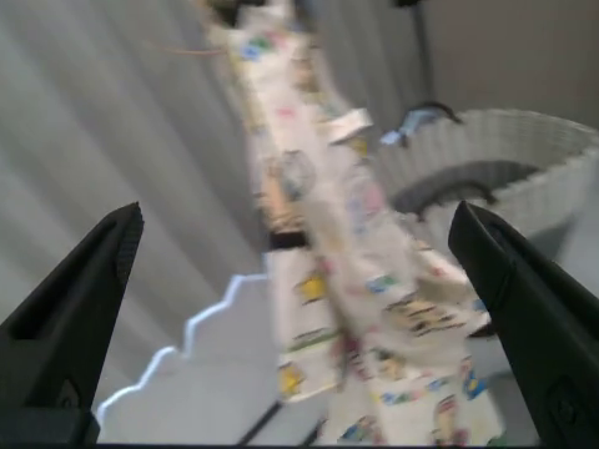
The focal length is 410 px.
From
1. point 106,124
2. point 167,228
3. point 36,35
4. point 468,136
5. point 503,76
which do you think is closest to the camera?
point 468,136

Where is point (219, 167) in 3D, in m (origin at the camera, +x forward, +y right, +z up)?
(1.389, -0.282, 0.195)

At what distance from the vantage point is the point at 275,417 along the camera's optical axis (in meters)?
1.10

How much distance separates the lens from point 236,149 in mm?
1405

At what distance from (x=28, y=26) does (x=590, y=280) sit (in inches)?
61.16

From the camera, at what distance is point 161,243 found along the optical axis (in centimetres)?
131.7

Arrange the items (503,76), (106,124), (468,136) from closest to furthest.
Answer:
(468,136), (106,124), (503,76)

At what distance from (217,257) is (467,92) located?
1170 millimetres

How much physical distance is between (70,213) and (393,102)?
1501mm

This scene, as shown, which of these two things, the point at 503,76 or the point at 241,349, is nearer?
the point at 241,349

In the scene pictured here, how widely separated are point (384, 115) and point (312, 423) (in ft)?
4.62

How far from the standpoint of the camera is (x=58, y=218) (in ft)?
3.60

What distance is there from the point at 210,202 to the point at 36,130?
568mm

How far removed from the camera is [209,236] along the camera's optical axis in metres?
1.43

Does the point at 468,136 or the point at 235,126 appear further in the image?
the point at 235,126

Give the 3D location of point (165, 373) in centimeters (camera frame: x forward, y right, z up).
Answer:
(136.8, -46.9, -52.1)

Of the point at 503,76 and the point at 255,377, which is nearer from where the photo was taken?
the point at 255,377

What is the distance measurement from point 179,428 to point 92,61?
3.581 ft

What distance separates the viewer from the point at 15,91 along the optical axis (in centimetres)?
96.9

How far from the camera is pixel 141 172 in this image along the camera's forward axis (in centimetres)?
122.3

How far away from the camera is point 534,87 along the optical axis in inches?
58.58

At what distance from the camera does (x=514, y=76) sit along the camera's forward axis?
1.51 metres

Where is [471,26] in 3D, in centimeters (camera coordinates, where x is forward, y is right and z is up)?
(151.6, 61.3, 71.3)
